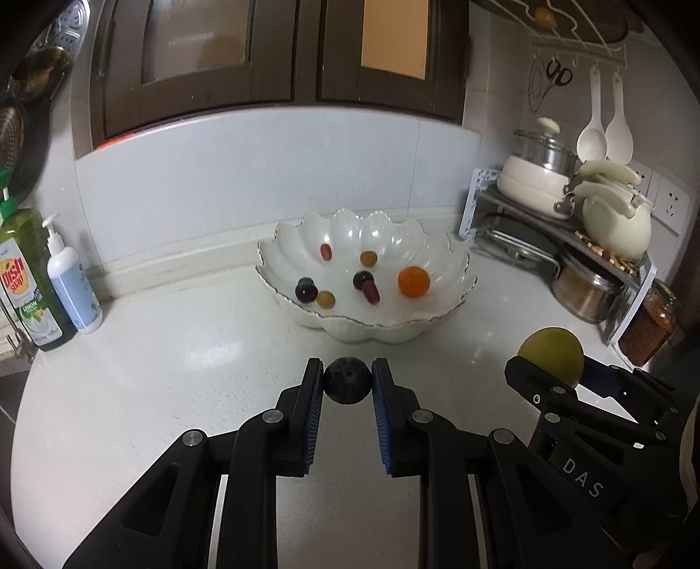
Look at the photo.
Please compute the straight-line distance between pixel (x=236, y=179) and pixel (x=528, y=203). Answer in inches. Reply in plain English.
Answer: It comes to 19.5 inches.
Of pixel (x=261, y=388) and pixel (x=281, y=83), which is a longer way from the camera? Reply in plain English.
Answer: That's pixel (x=281, y=83).
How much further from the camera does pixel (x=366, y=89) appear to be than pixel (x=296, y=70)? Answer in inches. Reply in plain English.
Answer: by 2.5 inches
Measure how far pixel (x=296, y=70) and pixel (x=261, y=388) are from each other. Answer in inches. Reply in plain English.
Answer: About 18.9 inches apart.
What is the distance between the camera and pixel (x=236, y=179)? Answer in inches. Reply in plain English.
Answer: 14.0 inches.
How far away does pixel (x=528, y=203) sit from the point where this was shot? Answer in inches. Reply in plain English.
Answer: Depth: 15.1 inches.
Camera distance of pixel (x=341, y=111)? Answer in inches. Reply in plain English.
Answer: Its depth is about 13.9 inches.
